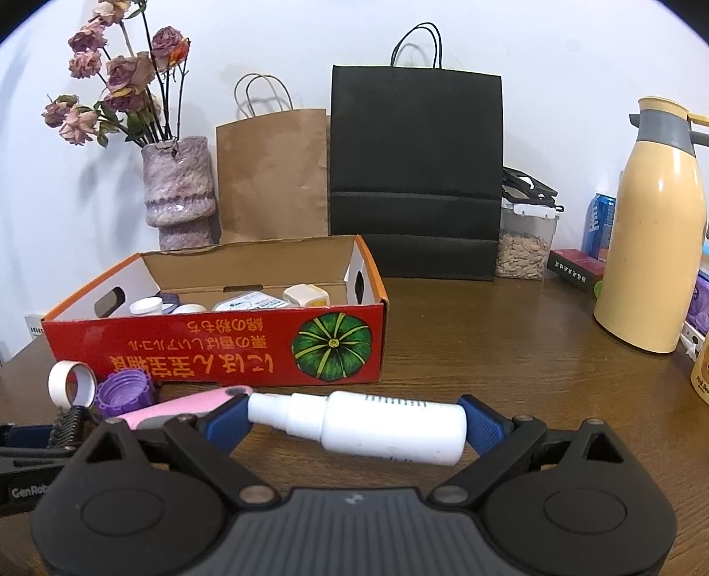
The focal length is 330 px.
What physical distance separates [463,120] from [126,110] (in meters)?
0.509

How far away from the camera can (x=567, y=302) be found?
0.409 m

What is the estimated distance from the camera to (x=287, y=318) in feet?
0.741

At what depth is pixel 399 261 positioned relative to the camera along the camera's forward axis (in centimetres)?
48.2

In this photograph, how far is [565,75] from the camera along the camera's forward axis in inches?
15.70

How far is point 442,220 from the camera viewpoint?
452 millimetres

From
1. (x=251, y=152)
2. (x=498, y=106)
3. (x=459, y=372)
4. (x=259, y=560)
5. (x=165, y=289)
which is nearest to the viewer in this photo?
(x=259, y=560)

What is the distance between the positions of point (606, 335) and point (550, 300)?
4.22 inches

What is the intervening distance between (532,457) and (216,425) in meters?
0.097

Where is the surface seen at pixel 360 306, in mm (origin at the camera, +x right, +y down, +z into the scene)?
(4, -10, 228)

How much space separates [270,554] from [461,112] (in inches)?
19.83

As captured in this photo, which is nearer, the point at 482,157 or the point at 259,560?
the point at 259,560

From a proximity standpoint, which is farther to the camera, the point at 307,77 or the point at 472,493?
the point at 307,77

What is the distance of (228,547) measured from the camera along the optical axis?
40 millimetres

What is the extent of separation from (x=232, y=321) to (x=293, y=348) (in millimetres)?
48

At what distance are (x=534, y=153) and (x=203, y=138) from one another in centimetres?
59.1

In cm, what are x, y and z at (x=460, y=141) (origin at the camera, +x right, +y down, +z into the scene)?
(14.8, -25.3, 40.2)

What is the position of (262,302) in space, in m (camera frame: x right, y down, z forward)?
(-0.085, -0.016, 0.294)

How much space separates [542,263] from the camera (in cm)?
47.7

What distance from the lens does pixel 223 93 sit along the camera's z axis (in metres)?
0.473

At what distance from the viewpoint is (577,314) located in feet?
1.237

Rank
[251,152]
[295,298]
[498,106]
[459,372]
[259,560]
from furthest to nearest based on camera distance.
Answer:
[251,152] → [498,106] → [295,298] → [459,372] → [259,560]

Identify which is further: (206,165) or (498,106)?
(206,165)
